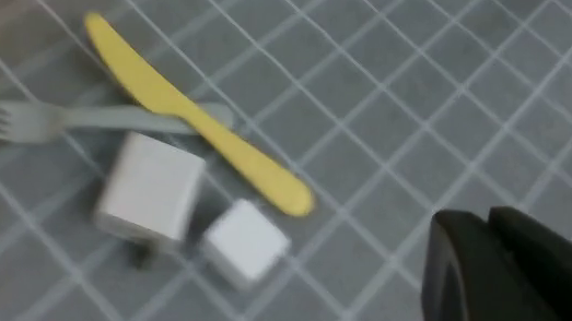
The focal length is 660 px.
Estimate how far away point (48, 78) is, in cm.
42.3
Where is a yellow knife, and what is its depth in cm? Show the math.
Pixel: (136, 74)
Edges: (88, 34), (307, 213)
Apparent size = sqrt((307 - 88)^2 + (213 - 34)^2) = 283 px
Actual size: about 17.9 cm
Distance from the camera = focal length * actual size / apparent size = 660 * 17.9 / 283 = 41.7 cm
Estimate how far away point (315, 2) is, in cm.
50.6
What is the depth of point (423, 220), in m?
0.42
